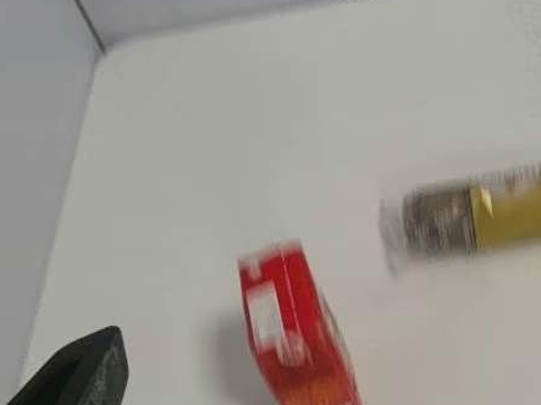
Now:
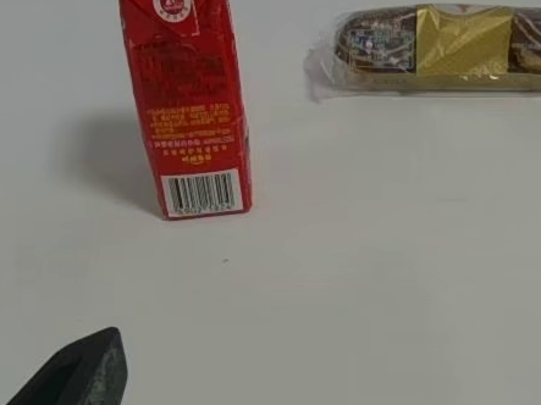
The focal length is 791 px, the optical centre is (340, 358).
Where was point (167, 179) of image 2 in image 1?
out of view
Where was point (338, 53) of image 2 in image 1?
[409, 234]
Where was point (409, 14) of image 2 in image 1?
[464, 197]
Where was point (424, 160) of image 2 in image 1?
[493, 341]
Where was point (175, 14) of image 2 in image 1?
[292, 355]
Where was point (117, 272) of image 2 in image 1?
out of view
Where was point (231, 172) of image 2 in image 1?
out of view
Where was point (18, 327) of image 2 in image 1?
out of view
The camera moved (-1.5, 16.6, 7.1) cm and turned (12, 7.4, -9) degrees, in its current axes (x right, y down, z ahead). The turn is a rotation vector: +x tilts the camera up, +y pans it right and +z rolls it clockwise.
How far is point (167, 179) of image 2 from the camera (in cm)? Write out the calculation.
Same point in image 1: out of view, so can't triangulate
Depth ≈ 28.7 cm
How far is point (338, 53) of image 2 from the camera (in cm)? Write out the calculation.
Same point in image 1: (409, 234)
Lens distortion: small
With the camera's turn undone = (409, 234) rotated by (-12, -7.4, 9) degrees = (312, 405)
Shift in y = 405 − 53 = 352 px
Pixels from centre = 405 − 358 = 47 px
Depth = (focal length × move down − pixels from centre × move ahead) / shift = (791 × 16.6 − 47 × 7.1) / 352 = (13130.6 − 333.7) / 352 = 12796.9 / 352 = 36.4 cm
